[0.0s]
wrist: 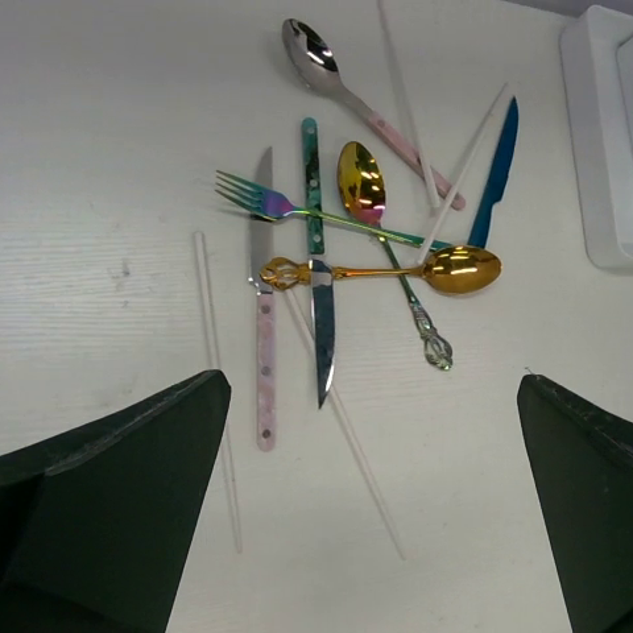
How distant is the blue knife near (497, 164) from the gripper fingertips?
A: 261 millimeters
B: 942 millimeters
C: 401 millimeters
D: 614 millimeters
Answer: C
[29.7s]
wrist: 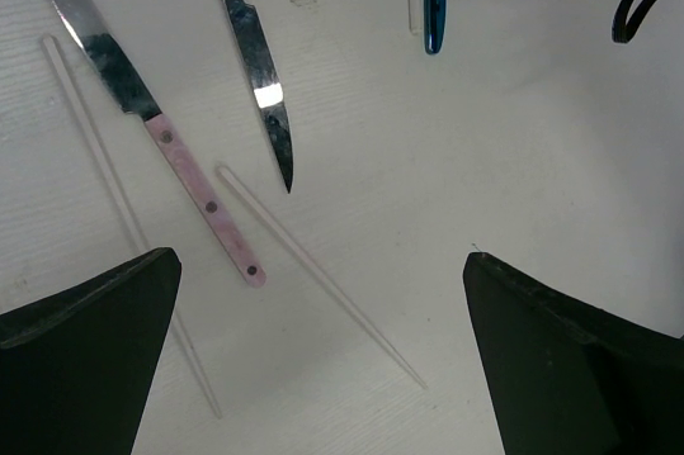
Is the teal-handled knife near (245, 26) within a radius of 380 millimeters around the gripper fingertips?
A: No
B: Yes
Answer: B
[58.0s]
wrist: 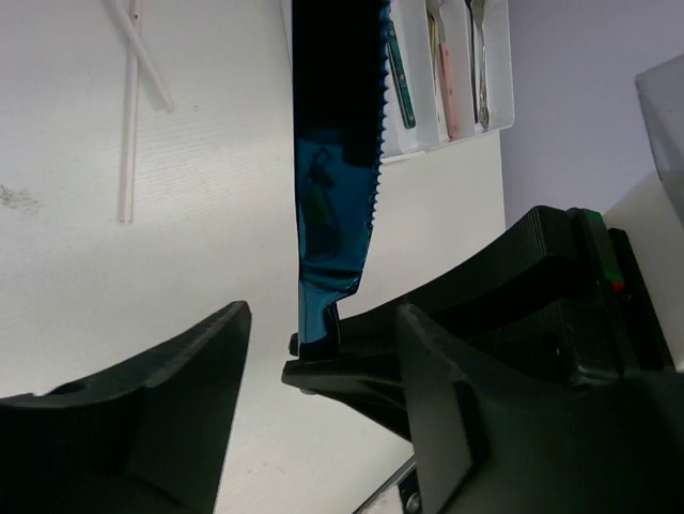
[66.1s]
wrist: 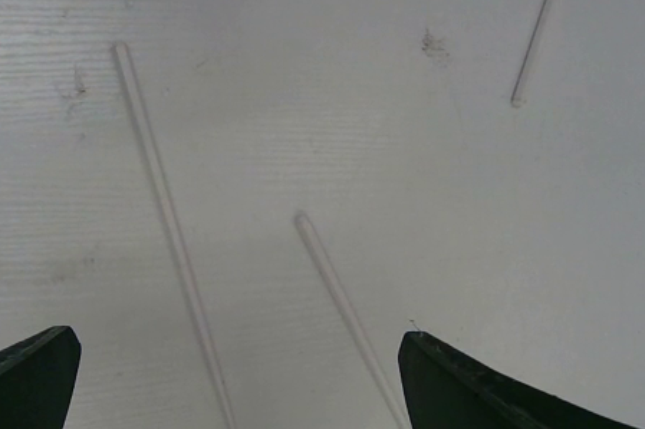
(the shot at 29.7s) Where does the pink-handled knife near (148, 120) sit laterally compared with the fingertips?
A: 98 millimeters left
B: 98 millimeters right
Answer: A
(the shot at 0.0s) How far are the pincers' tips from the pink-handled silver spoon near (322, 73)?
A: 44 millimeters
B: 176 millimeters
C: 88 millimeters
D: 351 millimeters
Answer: D
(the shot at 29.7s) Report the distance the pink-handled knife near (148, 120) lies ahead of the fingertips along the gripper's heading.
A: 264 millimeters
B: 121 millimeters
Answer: B
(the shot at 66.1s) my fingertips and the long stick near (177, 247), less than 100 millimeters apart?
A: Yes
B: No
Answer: B
